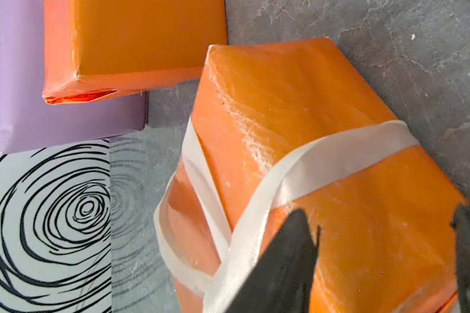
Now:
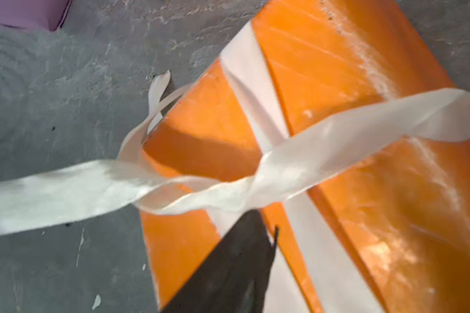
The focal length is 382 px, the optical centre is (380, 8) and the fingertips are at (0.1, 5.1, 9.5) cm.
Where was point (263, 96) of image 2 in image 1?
[206, 175]
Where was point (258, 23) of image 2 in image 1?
[193, 116]
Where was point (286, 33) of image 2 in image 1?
[206, 120]
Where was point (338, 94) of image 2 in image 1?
[237, 166]
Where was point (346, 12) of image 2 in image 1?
[232, 94]
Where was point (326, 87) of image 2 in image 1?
[231, 161]
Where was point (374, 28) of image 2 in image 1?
[259, 98]
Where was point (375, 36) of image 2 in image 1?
[258, 106]
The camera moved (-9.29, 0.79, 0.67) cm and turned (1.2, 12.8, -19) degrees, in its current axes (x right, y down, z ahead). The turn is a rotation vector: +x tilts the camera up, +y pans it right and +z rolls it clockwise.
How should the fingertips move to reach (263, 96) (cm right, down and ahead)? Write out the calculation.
Same point in image 1: (206, 175)
Lens distortion: small
Corrected for the turn = (206, 175) rotated by (-1.2, -12.8, 19) degrees = (30, 120)
Parallax in x = 30 - 263 = -233 px
Pixels from centre = 30 - 380 = -350 px
Depth = (focal length * move right - pixels from centre * move ahead) / parallax = (382 * (-9.29) - (-350) * 0.67) / (-233) = (-3548.78 - (-234.5)) / (-233) = -3314.28 / (-233) = 14.2 cm
Right of the camera ~ -4.3 cm
Down from the camera ~ 3.1 cm
Offset = (right, down, depth) - fingertips = (-4.3, 3.1, 14.2) - (0.1, 5.1, 9.5) = (-4.4, -2.0, 4.7) cm
Is that point where the fingertips would close? no
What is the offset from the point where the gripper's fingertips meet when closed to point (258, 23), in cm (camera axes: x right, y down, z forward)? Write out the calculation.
Same point in image 1: (193, 116)
Lens distortion: small
Corrected for the turn = (193, 116) rotated by (-1.2, -12.8, 19) degrees = (39, 49)
Parallax in x = 39 - 258 = -219 px
Pixels from centre = 39 - 380 = -341 px
Depth = (focal length * move right - pixels from centre * move ahead) / parallax = (382 * (-9.29) - (-341) * 0.67) / (-219) = (-3548.78 - (-228.47)) / (-219) = -3320.31 / (-219) = 15.2 cm
Right of the camera = (x - centre x) * depth / focal length = (258 - 380) * 15.2 / 382 = -4.9 cm
Down from the camera = (y - centre y) * depth / focal length = (23 - 8) * 15.2 / 382 = 0.6 cm
Offset = (right, down, depth) - fingertips = (-4.9, 0.6, 15.2) - (0.1, 5.1, 9.5) = (-5.0, -4.5, 5.7) cm
Is that point where the fingertips would close? no
